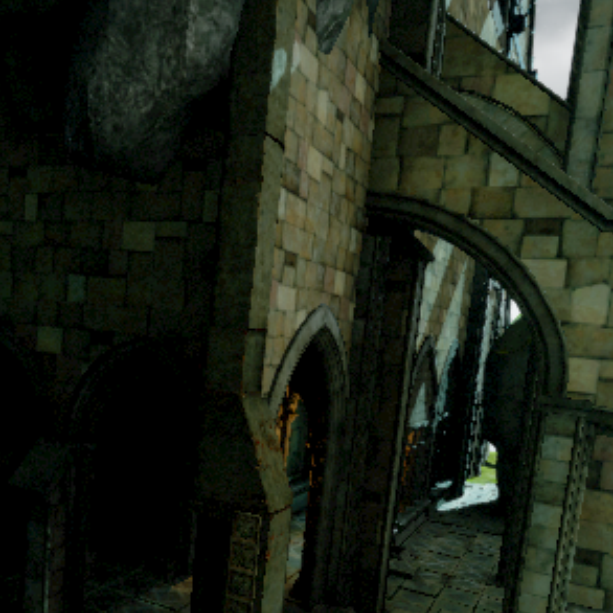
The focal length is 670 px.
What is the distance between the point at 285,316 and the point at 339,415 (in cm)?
337

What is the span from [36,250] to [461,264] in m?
14.7

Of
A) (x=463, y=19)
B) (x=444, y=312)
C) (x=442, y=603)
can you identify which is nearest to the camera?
(x=442, y=603)

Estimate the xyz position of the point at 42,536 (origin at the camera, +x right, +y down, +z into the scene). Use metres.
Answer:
(-4.03, 3.50, 9.42)

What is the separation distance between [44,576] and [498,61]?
14.1 m

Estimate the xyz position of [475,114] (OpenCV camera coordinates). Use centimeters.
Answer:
(264, -296, 1185)

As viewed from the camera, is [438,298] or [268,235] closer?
[268,235]

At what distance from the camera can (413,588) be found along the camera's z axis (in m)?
14.1

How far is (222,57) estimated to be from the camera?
9.05 m

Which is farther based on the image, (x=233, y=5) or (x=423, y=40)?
(x=423, y=40)

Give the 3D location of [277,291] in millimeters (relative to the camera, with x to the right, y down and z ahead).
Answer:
(-444, -142, 9345)

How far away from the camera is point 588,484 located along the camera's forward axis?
14671 mm

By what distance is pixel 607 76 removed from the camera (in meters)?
15.3

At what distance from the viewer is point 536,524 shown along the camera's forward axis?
10.9 m

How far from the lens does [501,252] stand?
38.2 feet

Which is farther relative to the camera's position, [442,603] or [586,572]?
[586,572]

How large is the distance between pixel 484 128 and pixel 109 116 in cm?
610

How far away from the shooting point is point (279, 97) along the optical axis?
9.16 m

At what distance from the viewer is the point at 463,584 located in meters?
14.8

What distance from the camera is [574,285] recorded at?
36.8ft

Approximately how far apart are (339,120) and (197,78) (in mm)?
2881

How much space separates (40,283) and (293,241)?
3988 millimetres

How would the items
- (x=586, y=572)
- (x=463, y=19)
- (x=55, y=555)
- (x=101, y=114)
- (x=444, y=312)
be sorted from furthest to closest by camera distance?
(x=444, y=312)
(x=463, y=19)
(x=586, y=572)
(x=55, y=555)
(x=101, y=114)
